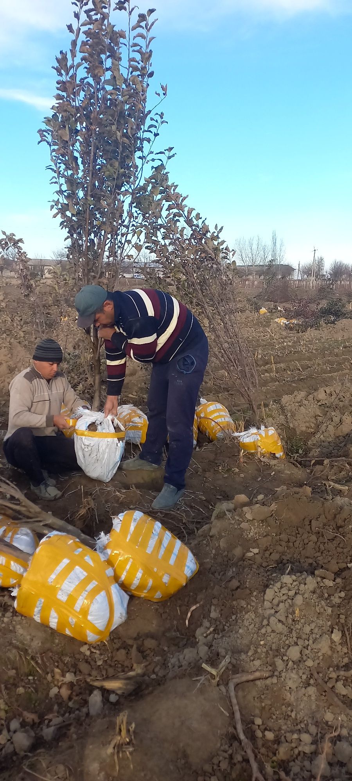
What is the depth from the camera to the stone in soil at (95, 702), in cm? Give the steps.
Edges: (95, 689), (95, 716)
Physical size across the view ≈ 10.7 cm
Apparent size = 716 - 689 = 27 px
Focal length ≈ 470 px
Depth = focal length · physical size / apparent size = 470 · 10.7 / 27 = 186.3 cm
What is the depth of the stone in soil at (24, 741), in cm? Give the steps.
Edges: (21, 729), (21, 754)
Physical size across the view ≈ 9.3 cm
Apparent size = 754 - 729 = 25 px
Depth = focal length · physical size / apparent size = 470 · 9.3 / 25 = 174.8 cm
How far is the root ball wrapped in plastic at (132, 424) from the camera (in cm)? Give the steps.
Edges: (132, 405), (132, 443)
Physical size across the view ≈ 34.9 cm
Apparent size = 443 - 405 = 38 px
Depth = focal length · physical size / apparent size = 470 · 34.9 / 38 = 431.7 cm
